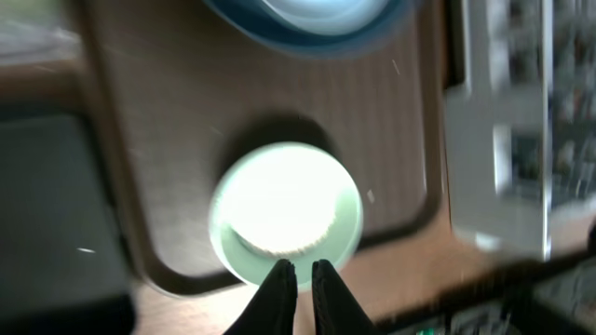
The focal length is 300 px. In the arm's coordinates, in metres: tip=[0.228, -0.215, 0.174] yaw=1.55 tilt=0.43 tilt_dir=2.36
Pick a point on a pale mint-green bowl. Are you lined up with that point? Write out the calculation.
Pale mint-green bowl: at (284, 213)
Where the gripper would land: (239, 178)
Gap right in the image ≈ 0.041 m
Gap up in the image ≈ -0.036 m
Image right, in the arm's axes = (cos(yaw), sin(yaw)) = (cos(1.55), sin(1.55)) = (0.021, 1.000)
Image up, in the arm's axes = (-sin(yaw), cos(yaw)) = (-1.000, 0.021)
Move = gap right · image right + gap up · image up = 0.041 · (0.021, 1.000) + (-0.036) · (-1.000, 0.021) = (0.037, 0.040) m
Goal = tip + move = (0.228, -0.215) + (0.037, 0.040) = (0.265, -0.175) m
Distance to move = √(0.037² + 0.040²) = 0.054 m
Lined up (within 0.02 m)? 0.054 ≥ 0.02, so no
